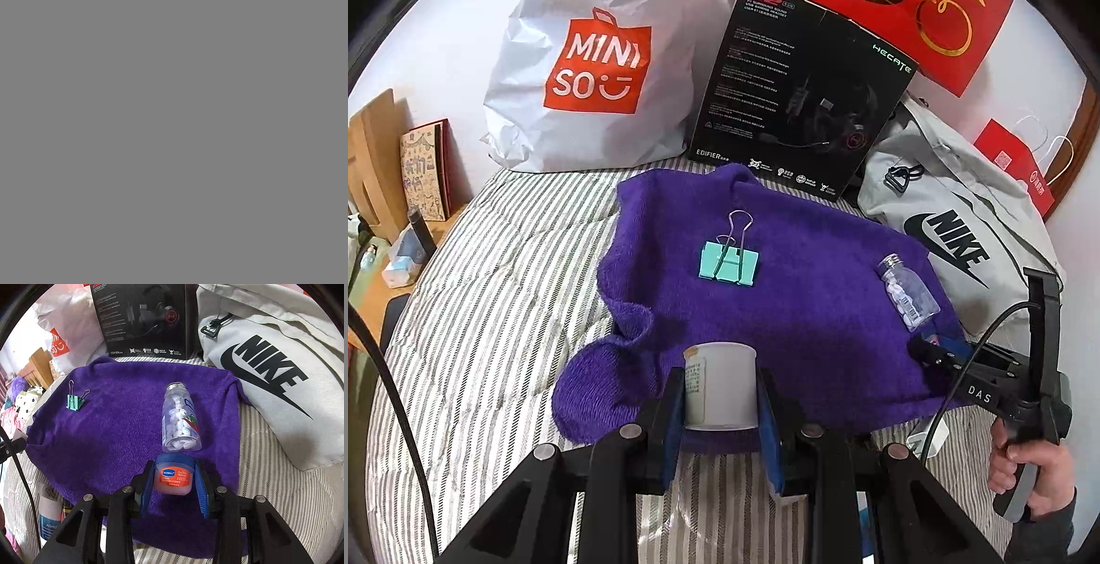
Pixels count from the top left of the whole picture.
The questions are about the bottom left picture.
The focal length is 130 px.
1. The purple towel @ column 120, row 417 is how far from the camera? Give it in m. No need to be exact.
0.17 meters
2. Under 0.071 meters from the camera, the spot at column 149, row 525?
No
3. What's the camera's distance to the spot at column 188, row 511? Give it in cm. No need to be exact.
11 centimeters
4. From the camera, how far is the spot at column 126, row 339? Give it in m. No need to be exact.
0.23 meters
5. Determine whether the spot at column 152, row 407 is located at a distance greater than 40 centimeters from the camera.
No
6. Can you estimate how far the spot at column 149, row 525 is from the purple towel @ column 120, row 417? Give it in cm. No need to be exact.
14 centimeters
